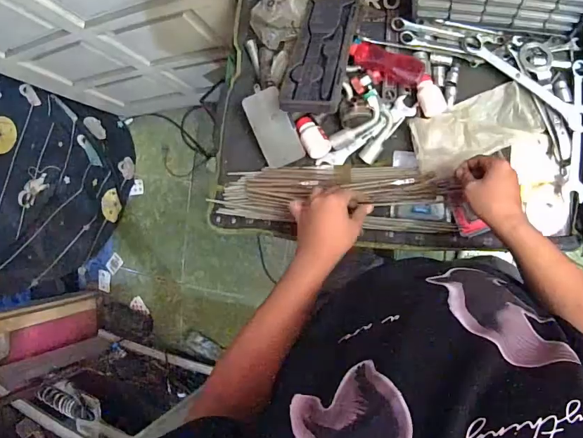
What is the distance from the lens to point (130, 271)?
1.725 m

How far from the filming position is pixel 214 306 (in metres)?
1.614

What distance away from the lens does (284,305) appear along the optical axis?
19.76 inches

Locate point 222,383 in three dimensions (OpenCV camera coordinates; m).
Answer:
(-0.079, 0.178, 0.445)

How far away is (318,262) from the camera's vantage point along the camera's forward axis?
54.4 cm

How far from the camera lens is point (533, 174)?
2.095 ft

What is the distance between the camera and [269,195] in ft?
2.456

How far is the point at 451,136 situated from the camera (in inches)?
25.84

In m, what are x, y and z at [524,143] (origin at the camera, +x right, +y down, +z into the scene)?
(0.384, -0.119, 0.636)

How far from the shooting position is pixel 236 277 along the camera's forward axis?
163.9cm

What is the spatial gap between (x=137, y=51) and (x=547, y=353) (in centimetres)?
112.2

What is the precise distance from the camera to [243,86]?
2.455 ft

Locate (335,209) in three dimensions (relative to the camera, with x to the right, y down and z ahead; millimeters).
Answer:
(61, -13, 593)

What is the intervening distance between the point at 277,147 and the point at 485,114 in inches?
14.03

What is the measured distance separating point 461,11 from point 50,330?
163.1 cm

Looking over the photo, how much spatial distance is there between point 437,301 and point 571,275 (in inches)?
7.29
